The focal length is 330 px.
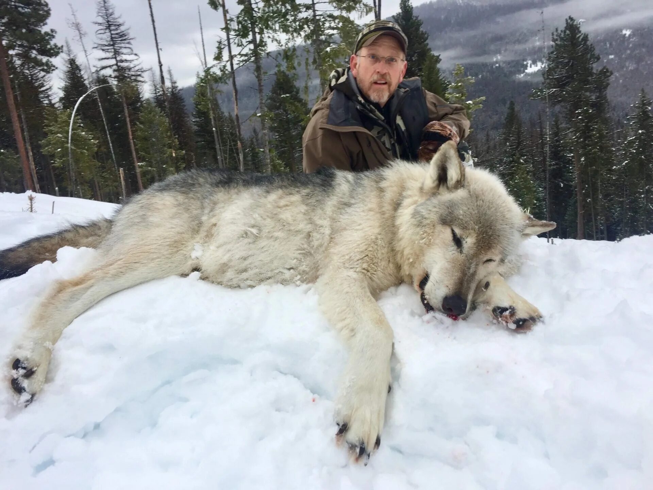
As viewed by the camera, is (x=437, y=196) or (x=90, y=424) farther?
(x=437, y=196)

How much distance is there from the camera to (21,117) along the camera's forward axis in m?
28.2

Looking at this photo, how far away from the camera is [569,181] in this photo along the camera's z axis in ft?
145

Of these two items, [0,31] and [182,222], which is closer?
[182,222]

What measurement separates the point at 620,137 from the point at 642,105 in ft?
84.4

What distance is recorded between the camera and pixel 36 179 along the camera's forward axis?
23188 mm

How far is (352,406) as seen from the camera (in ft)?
6.31

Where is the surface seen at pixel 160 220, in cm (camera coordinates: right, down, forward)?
(-185, -27, 367)

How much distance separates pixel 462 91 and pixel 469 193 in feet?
73.2

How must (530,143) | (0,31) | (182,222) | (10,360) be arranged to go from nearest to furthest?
(10,360)
(182,222)
(0,31)
(530,143)

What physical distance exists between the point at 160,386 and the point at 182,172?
302 centimetres

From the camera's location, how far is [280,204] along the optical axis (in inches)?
150

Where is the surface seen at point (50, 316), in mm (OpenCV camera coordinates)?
(-2259, 588, 2682)

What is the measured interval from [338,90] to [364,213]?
9.05 ft

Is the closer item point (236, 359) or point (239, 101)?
point (236, 359)

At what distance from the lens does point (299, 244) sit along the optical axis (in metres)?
3.56

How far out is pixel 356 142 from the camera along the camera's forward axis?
5.07 metres

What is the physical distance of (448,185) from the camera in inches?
128

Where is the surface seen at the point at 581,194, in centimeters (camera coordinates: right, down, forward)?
(2249, -446, 2894)

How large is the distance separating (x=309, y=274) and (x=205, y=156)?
3954 cm

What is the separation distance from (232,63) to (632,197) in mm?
46446

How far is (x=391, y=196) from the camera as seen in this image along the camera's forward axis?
359 cm

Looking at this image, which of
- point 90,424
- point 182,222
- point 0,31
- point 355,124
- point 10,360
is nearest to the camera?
point 90,424
